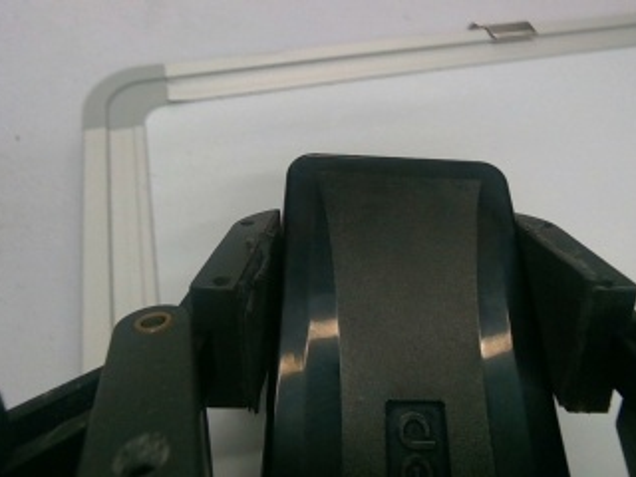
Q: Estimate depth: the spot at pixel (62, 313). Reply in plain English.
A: Seen from the camera, the spot at pixel (62, 313) lies at a depth of 11.7 cm.
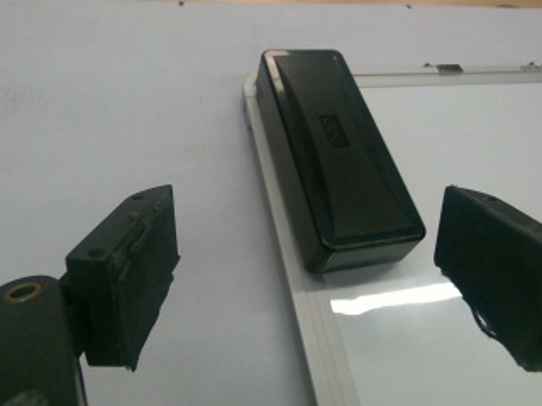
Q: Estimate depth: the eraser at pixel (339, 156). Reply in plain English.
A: Seen from the camera, the eraser at pixel (339, 156) lies at a depth of 17.4 cm.
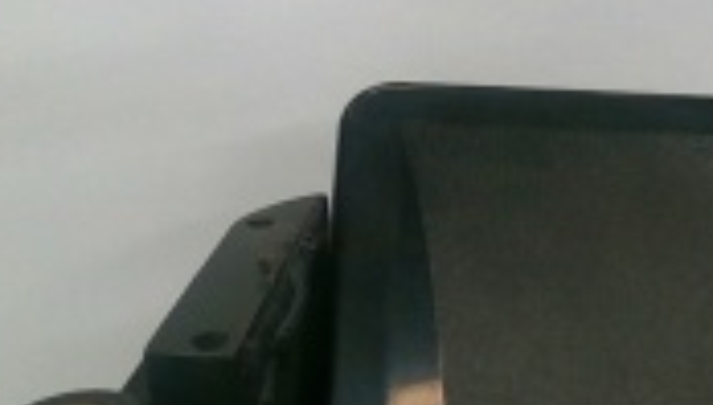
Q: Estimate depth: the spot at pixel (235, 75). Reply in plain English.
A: Seen from the camera, the spot at pixel (235, 75) lies at a depth of 14.0 cm.
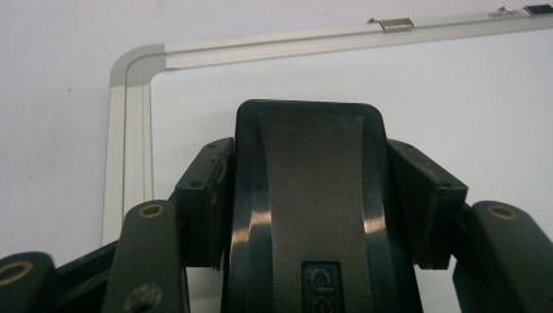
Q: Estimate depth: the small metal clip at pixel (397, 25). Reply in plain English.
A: Seen from the camera, the small metal clip at pixel (397, 25) lies at a depth of 16.0 cm.
